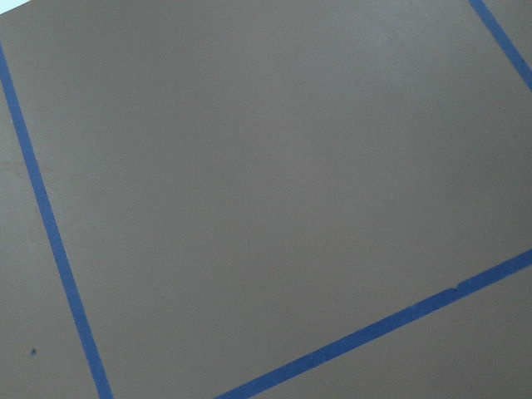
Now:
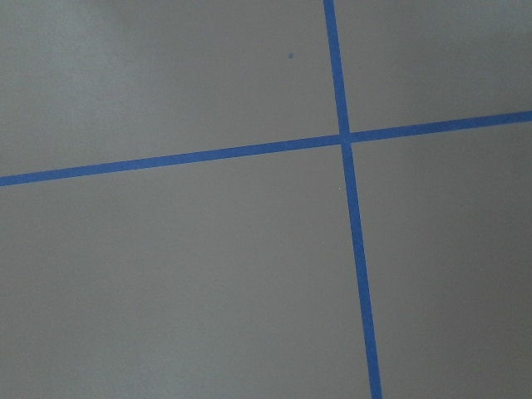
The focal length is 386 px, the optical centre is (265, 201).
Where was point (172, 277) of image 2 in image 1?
out of view
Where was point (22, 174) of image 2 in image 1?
out of view
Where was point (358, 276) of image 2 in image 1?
out of view
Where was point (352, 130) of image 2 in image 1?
out of view
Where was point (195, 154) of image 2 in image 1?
out of view
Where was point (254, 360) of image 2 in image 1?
out of view
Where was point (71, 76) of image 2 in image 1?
out of view
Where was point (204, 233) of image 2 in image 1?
out of view
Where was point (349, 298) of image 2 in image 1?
out of view
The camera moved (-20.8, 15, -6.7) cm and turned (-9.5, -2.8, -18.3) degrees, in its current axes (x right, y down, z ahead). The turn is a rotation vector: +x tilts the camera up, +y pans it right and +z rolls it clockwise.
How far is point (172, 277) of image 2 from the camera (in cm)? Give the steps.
Same point in image 1: out of view, so can't triangulate
Depth ≈ 39.2 cm
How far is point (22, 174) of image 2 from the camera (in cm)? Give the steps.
Same point in image 1: out of view, so can't triangulate
Depth ≈ 41.4 cm
